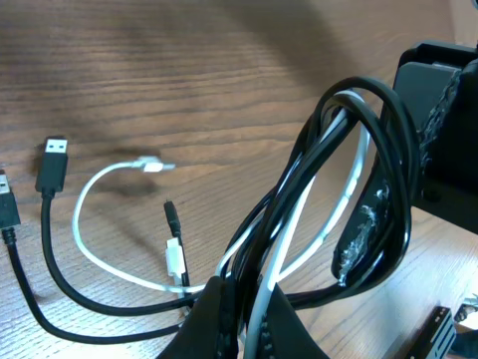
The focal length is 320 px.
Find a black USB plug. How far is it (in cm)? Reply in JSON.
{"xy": [49, 184], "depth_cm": 21.6}
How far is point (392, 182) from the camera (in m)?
0.090
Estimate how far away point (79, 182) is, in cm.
23.2
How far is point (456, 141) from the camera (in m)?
0.123
